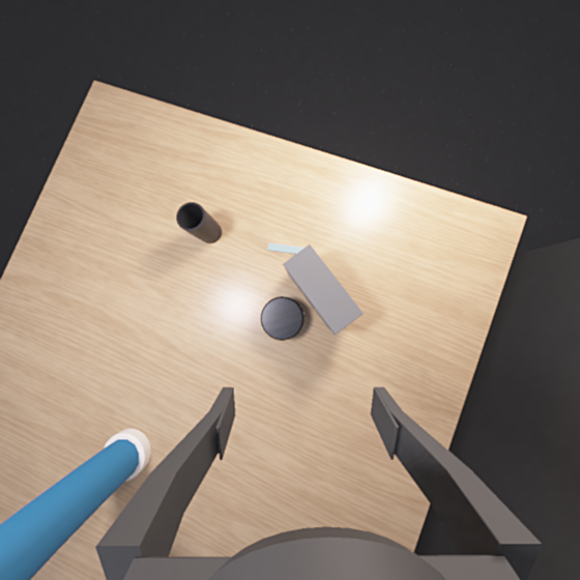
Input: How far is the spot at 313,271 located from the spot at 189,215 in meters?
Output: Roughly 0.271 metres.
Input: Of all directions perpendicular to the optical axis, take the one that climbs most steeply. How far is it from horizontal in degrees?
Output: Roughly 6 deg.
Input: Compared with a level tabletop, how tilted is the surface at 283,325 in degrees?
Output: Roughly 0 deg.
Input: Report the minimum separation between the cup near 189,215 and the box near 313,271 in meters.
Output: Roughly 0.166 metres.
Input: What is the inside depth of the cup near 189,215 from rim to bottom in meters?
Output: Roughly 0.075 metres.
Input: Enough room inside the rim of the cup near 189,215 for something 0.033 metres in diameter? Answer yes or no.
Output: Yes.
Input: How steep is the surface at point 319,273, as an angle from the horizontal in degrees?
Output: Roughly 0 deg.
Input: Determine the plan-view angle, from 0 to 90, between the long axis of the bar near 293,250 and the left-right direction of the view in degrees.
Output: Roughly 9 deg.
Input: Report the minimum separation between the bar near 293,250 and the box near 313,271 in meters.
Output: Roughly 0.010 metres.
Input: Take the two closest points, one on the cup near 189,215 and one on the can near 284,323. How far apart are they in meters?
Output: Roughly 0.176 metres.
